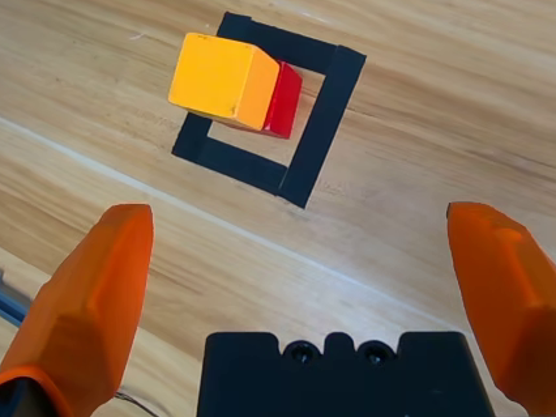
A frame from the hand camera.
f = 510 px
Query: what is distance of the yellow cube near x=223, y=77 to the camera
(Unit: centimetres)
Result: around 25.5 centimetres
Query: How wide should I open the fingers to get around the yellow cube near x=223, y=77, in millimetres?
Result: around 52 millimetres
